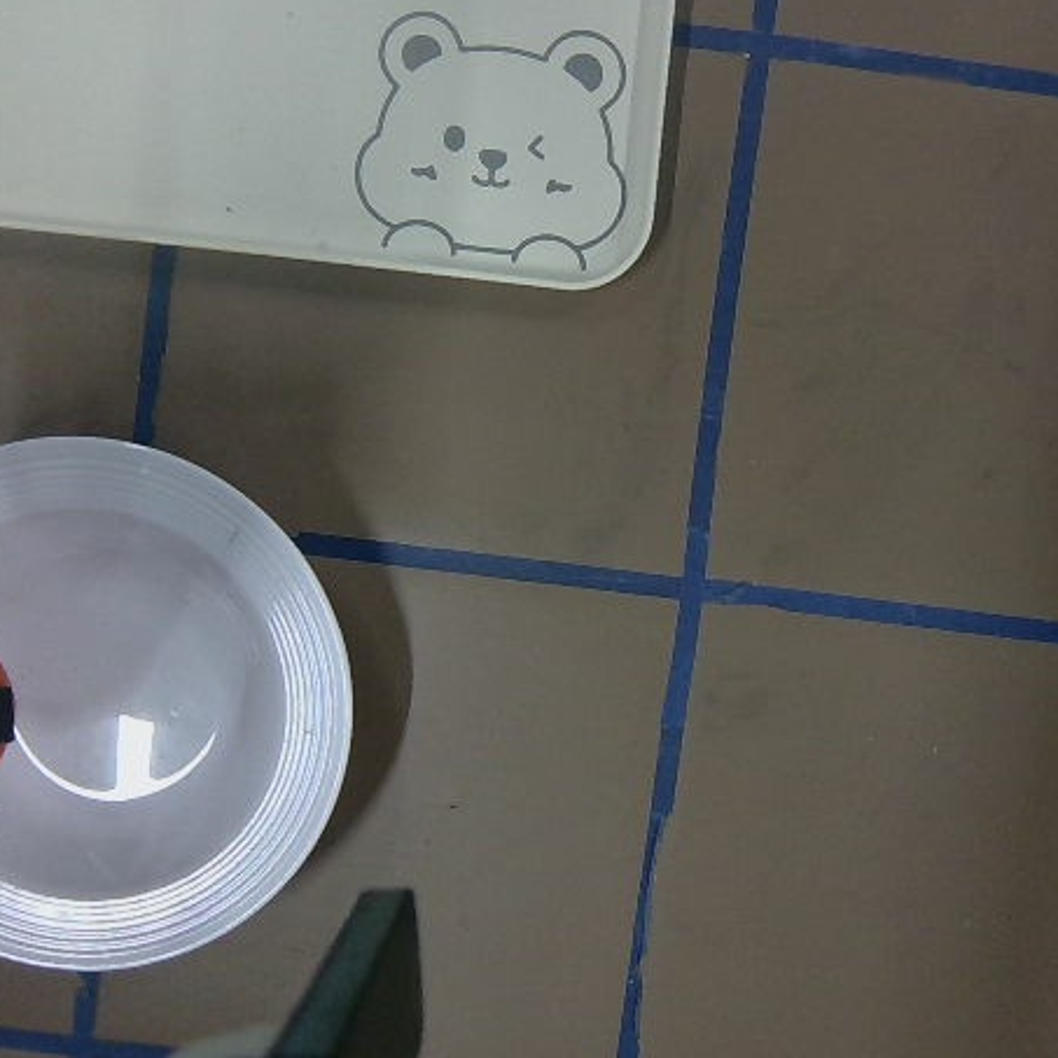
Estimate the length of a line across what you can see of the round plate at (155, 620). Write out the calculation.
Physical size ≈ 22.1 cm
Edges: (129, 444), (129, 965)
Size in pixels = 965 - 444 = 521 px
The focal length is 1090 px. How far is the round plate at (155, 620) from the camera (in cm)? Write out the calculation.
Depth = focal length × physical size / size in pixels = 1090 × 22.1 / 521 = 46.2 cm
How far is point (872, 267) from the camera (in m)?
0.478
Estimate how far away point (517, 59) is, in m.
0.467
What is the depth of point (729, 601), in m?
0.485
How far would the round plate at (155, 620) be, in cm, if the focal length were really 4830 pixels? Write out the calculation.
Depth = focal length × physical size / size in pixels = 4830 × 22.1 / 521 = 204.9 cm
